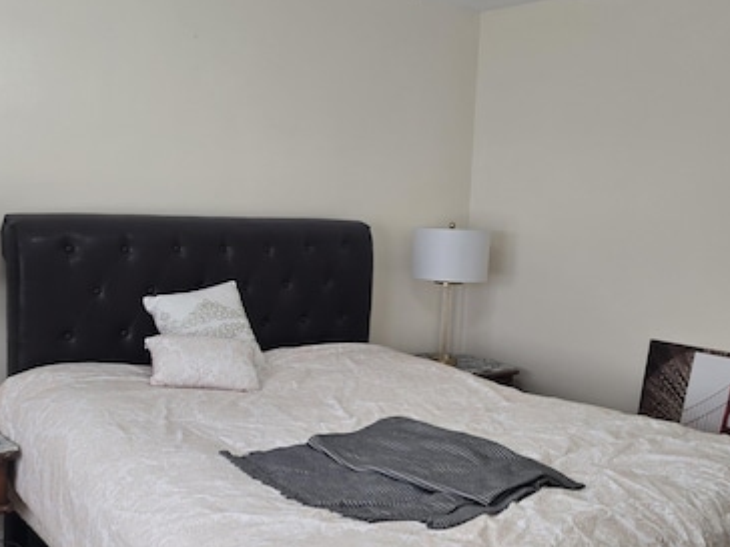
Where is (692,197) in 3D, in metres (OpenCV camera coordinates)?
(1.46, -0.34, 3.69)

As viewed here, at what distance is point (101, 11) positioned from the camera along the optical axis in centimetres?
323

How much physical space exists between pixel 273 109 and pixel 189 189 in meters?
0.57

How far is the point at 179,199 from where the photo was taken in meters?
3.52

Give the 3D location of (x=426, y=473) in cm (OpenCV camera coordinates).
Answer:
(16, 53, 211)

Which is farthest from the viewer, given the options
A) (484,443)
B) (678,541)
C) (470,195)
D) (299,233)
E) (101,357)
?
(470,195)

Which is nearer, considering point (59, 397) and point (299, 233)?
point (59, 397)

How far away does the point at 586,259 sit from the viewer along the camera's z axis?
412 centimetres

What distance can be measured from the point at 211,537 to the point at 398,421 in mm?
1065

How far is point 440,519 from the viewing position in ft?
5.94

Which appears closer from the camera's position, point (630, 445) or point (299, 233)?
point (630, 445)

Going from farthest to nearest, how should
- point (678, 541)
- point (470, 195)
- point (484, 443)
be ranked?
point (470, 195) → point (484, 443) → point (678, 541)

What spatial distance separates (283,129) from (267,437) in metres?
1.81

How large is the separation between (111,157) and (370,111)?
1392mm

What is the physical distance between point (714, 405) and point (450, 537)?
2260 mm

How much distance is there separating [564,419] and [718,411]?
115 cm

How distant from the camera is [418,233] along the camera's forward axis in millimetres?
4124

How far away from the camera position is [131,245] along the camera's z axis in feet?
10.5

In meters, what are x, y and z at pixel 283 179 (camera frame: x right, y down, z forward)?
(-0.39, -0.44, 3.86)

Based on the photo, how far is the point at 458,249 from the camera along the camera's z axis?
4.04 meters

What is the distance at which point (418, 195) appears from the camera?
4389 millimetres

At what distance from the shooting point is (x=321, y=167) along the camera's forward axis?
3.99 metres

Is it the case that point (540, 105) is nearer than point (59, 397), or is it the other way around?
point (59, 397)
